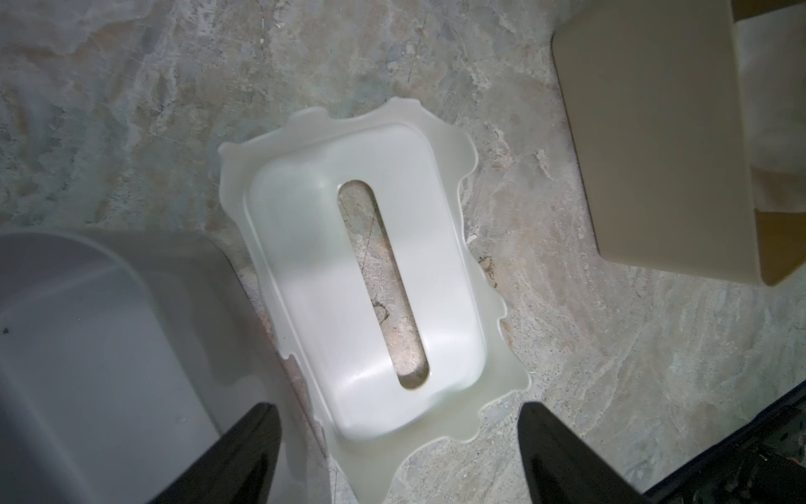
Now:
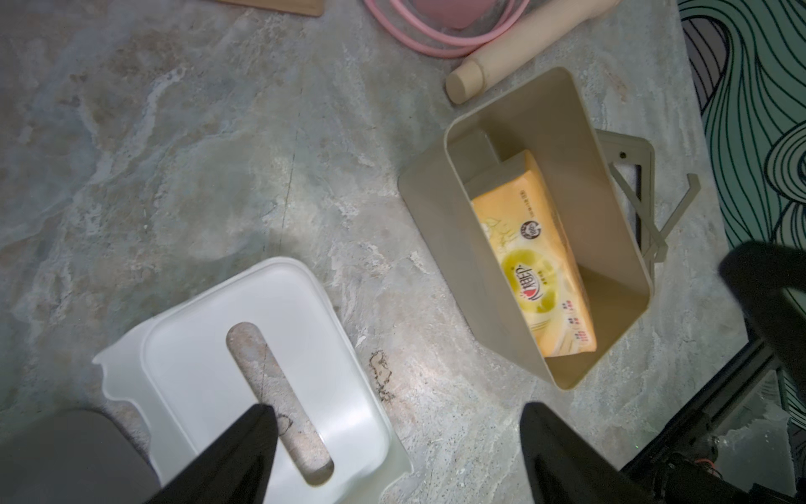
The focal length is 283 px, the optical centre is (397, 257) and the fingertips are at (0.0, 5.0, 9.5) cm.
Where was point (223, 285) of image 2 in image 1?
[341, 133]
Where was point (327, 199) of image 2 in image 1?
[459, 60]
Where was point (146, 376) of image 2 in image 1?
[247, 218]
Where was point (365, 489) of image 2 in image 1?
[459, 405]
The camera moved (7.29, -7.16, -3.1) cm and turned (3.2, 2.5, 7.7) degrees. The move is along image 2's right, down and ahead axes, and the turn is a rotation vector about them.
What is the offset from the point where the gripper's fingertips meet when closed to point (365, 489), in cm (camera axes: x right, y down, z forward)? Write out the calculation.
In image 1: (459, 405)
Lens distortion: small
Without the rotation = (459, 405) rotated by (-3.2, -2.5, -7.7) degrees = (469, 415)
Shift in x = 469 - 365 = 104 px
Pixels from centre = 469 - 397 = 72 px
Depth = (focal length * move right - pixels from centre * move ahead) / shift = (283 * 7.29 - 72 * (-3.1)) / 104 = (2063.07 - (-223.2)) / 104 = 2286.27 / 104 = 22.0 cm
Right of the camera ~ -2.4 cm
Down from the camera ~ 17.0 cm
From the fingertips = (right, down, depth) - fingertips = (-2.4, 17.0, 22.0) - (0.0, 5.0, 9.5) = (-2.4, 12.0, 12.5) cm
Is that point where the fingertips would close? no
